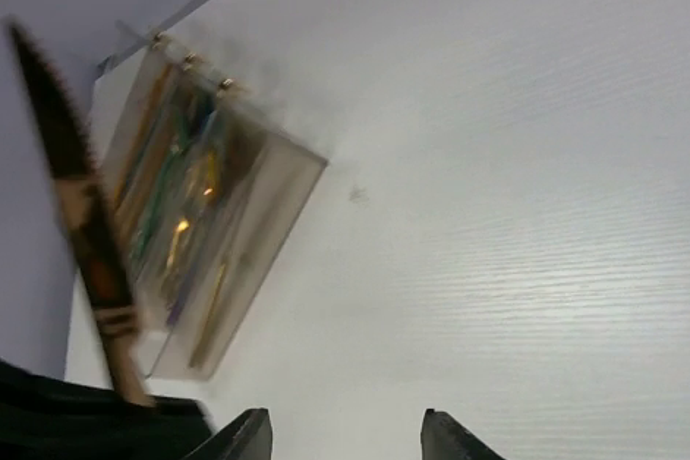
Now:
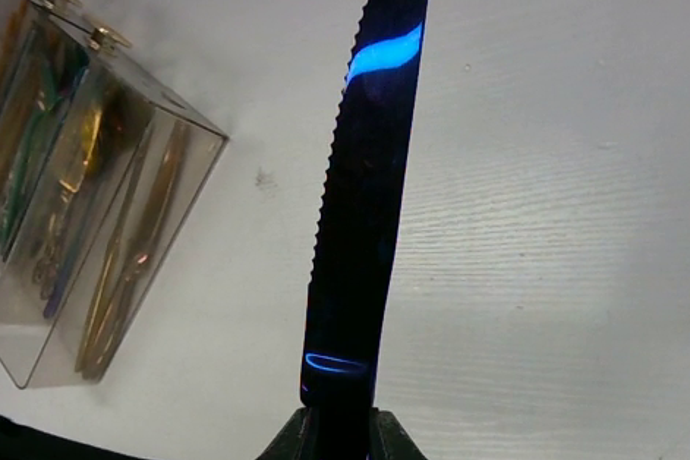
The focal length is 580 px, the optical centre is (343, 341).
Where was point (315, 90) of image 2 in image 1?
[403, 114]
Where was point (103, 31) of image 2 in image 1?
[227, 83]
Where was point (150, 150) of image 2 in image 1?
[259, 177]
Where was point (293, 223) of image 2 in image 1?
[382, 230]
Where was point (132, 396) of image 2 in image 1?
[237, 389]
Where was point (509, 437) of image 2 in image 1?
[575, 406]
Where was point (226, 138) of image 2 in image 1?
[325, 162]
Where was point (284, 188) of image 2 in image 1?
[375, 199]
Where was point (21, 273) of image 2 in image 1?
[150, 288]
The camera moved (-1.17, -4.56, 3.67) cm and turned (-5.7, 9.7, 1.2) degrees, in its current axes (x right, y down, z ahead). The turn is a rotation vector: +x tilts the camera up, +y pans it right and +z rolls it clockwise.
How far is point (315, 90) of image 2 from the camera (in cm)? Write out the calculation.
Match in image 1: (403, 114)
Lens distortion: small
Without the rotation = (403, 114) rotated by (5.7, -9.7, -1.2) degrees = (299, 45)
Disparity in y = 45 - 90 = -45 px
Pixels from centre = 45 - 341 = -296 px
Depth = (focal length * move down - pixels from centre * move ahead) / disparity = (580 * (-4.56) - (-296) * 3.67) / (-45) = (-2644.8 - (-1086.32)) / (-45) = -1558.48 / (-45) = 34.6 cm
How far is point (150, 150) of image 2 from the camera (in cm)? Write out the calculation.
Match in image 1: (259, 177)
Lens distortion: small
Without the rotation = (259, 177) rotated by (5.7, -9.7, -1.2) degrees = (146, 107)
Disparity in y = 107 - 150 = -43 px
Pixels from centre = 107 - 341 = -234 px
Depth = (focal length * move down - pixels from centre * move ahead) / disparity = (580 * (-4.56) - (-234) * 3.67) / (-43) = (-2644.8 - (-858.78)) / (-43) = -1786.02 / (-43) = 41.5 cm
